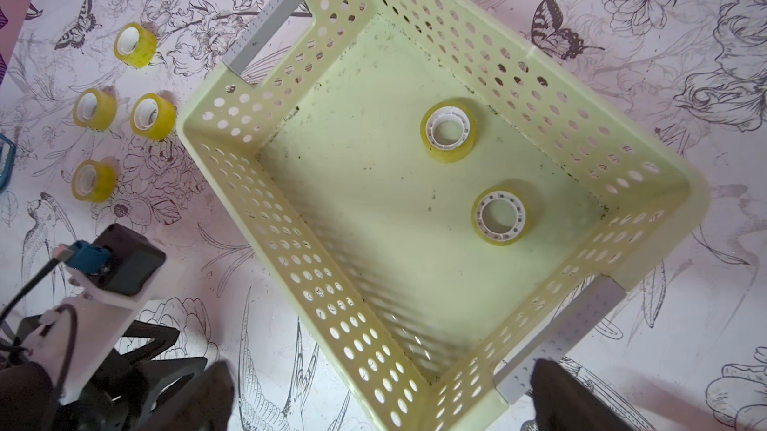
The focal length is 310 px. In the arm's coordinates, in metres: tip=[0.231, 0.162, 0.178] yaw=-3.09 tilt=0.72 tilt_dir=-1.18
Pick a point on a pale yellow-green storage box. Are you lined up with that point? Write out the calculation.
Pale yellow-green storage box: at (417, 303)
Spot straight below the gripper: (443, 315)
Error right in the image ≈ -0.021 m
Error up in the image ≈ 0.008 m
Image right, in the arm's axes = (cos(yaw), sin(yaw)) = (cos(-3.09), sin(-3.09)) = (-0.999, -0.052)
Image up, in the arm's axes = (-sin(yaw), cos(yaw)) = (0.052, -0.999)
Move = error right · image right + error up · image up = -0.021 · (-0.999, -0.052) + 0.008 · (0.052, -0.999) = (0.021, -0.007) m
Target = tip + move = (0.231, 0.162) + (0.021, -0.007) = (0.252, 0.155) m
Distance to move = √(0.021² + (-0.007)²) = 0.022 m
Lined up (within 0.02 m)? 0.022 ≥ 0.02, so no
